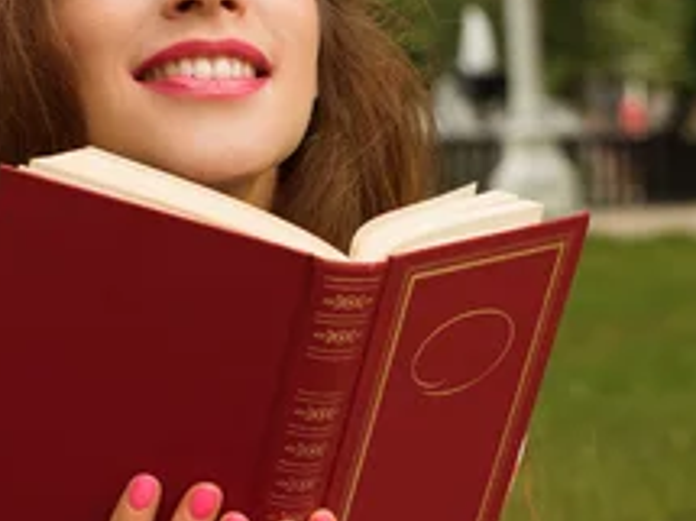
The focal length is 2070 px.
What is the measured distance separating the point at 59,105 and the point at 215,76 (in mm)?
144

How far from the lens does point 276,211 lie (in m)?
2.08

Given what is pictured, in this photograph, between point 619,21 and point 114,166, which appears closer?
point 114,166

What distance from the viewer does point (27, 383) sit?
1.56 m

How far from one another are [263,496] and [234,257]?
0.22m

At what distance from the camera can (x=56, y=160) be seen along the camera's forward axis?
1.52m

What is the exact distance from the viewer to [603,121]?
34836 millimetres

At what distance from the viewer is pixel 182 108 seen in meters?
1.82

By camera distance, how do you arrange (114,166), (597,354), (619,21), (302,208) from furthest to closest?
(619,21)
(597,354)
(302,208)
(114,166)

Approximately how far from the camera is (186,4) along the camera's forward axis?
6.05 feet

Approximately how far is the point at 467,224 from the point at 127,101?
0.38 metres

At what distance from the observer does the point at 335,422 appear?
1603 mm

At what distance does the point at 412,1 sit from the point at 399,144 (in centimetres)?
39

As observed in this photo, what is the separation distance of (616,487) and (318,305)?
491 centimetres

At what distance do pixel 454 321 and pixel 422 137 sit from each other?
21.7 inches

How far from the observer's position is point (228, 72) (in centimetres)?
183

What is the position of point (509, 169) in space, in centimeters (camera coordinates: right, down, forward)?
(148, -83, 1890)

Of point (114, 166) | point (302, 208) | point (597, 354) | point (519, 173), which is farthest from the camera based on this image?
point (519, 173)

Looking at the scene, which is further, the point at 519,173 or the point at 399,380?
the point at 519,173

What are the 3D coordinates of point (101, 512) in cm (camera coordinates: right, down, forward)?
(-19, 20, 164)

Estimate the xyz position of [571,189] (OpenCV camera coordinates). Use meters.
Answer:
(2.03, -0.65, 18.78)

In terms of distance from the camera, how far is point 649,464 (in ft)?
21.9

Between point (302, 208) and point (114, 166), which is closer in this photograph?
point (114, 166)
